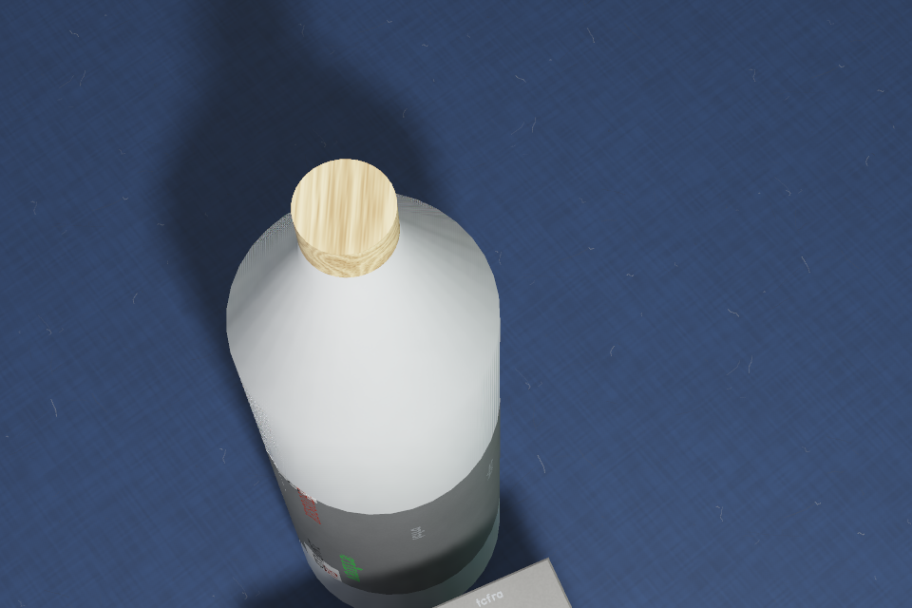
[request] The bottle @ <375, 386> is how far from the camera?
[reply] 56.0 cm.
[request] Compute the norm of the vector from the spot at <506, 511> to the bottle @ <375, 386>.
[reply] 25.9 cm.
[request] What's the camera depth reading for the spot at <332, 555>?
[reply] 71.6 cm.
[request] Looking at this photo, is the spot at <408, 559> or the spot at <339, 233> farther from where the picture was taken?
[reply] The spot at <408, 559>.
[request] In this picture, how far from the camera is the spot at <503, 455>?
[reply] 81.6 cm.
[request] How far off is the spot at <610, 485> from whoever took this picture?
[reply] 80.9 cm.
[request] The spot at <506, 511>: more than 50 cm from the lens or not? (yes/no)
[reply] Yes.
